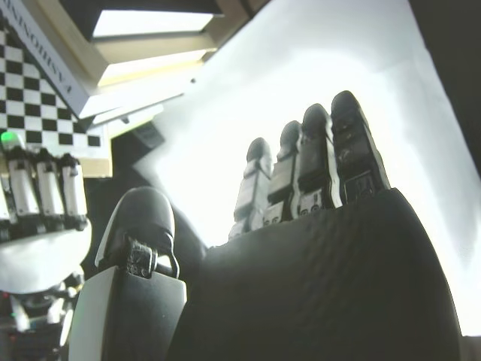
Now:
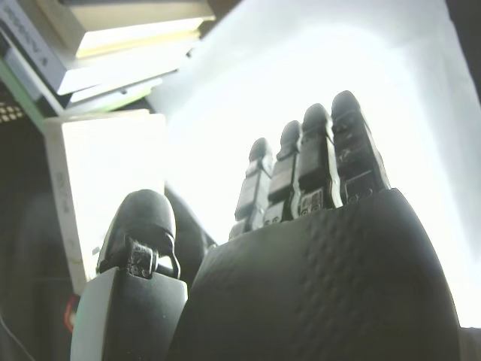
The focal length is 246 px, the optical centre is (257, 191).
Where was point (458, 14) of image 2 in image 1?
[431, 43]
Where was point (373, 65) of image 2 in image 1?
[359, 88]
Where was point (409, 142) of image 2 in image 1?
[395, 156]
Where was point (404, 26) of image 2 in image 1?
[385, 54]
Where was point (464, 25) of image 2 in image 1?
[438, 52]
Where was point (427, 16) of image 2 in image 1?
[404, 45]
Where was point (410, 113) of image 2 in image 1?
[394, 130]
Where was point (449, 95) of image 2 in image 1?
[429, 114]
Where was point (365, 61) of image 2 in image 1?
[352, 84]
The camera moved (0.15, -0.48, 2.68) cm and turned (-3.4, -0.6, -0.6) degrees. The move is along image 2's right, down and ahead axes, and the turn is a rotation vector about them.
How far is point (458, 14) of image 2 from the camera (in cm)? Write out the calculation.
Match in image 1: (431, 43)
Lens distortion: too large to triangulate
Depth by eye ≈ 27.4 cm
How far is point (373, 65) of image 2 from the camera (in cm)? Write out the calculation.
Match in image 1: (359, 88)
Lens distortion: small
Corrected for the turn = (359, 88) rotated by (3.4, 0.6, 0.6) degrees = (366, 71)
Shift in x = 366 - 373 = -7 px, too small to triangulate
Depth by eye ≈ 33.8 cm
